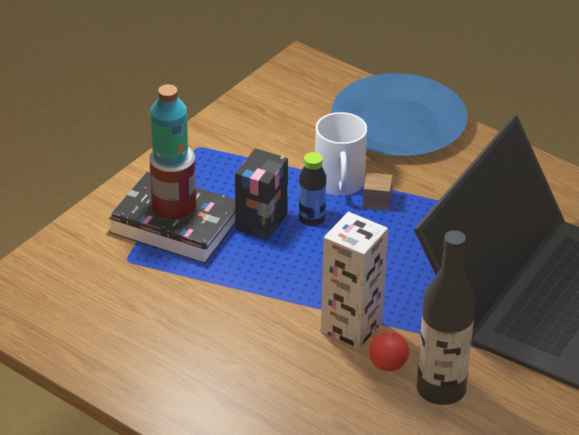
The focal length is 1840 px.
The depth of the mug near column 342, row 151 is 3.09 m.
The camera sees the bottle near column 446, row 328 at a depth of 2.67 m.
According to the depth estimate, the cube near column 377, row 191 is 3.10 m from the camera.
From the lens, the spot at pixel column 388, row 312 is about 2.93 m away.
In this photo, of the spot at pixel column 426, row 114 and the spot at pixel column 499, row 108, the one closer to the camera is the spot at pixel column 426, row 114.
